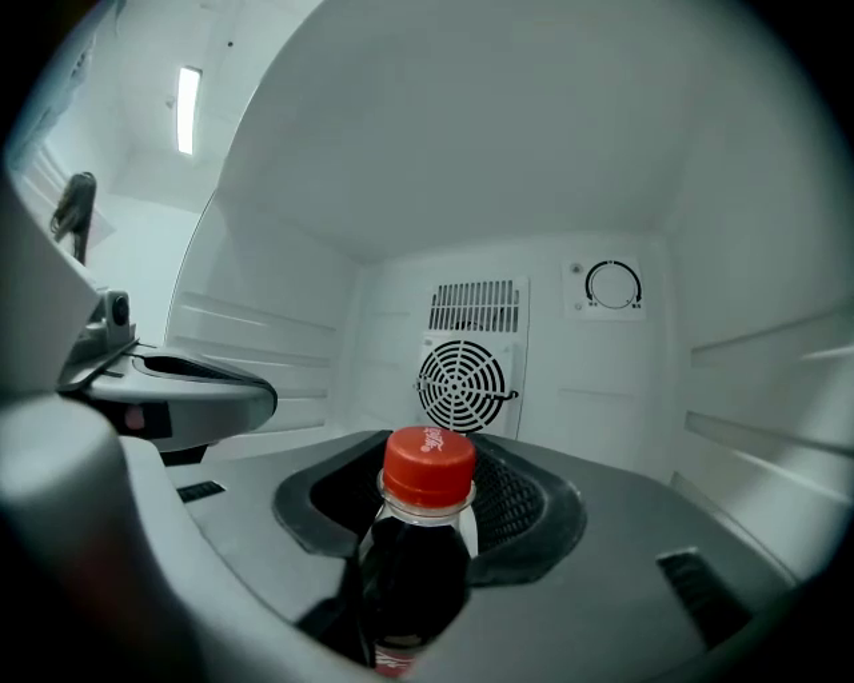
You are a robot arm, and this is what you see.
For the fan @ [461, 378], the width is 8.9 cm.
